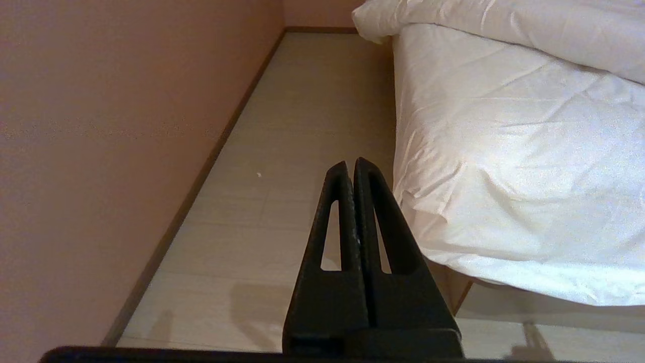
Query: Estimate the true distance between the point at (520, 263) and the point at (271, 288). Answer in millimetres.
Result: 643 millimetres
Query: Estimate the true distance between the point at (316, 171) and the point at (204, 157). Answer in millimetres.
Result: 442 millimetres
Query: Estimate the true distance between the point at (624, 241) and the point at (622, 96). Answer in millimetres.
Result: 261 millimetres
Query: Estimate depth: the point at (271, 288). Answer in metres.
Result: 0.956 metres
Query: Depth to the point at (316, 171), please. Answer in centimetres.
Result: 131.4 centimetres
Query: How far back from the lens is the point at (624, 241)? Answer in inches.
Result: 21.5 inches
